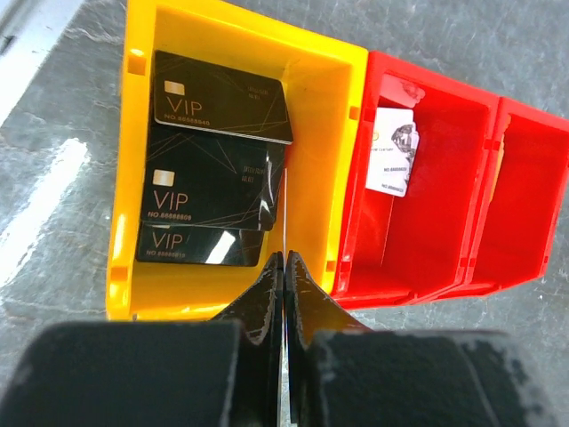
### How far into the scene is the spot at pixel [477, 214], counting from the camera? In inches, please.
around 10.2 inches

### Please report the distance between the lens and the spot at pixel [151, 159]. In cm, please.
around 19.5 centimeters

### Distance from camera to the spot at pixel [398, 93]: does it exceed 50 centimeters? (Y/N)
N

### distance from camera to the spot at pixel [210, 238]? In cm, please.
around 23.3 centimeters

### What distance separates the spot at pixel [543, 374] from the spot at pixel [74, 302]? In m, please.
around 0.656 meters

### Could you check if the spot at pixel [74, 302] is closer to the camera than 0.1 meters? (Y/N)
N

